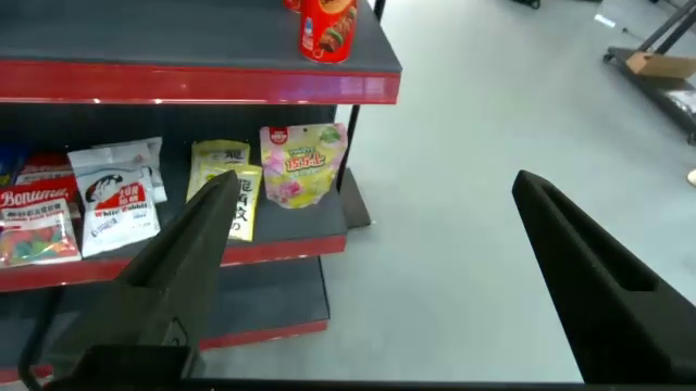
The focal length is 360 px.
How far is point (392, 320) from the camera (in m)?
1.335
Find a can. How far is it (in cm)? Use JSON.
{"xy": [330, 15], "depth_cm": 40.0}
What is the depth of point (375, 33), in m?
0.516
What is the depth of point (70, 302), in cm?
100.1
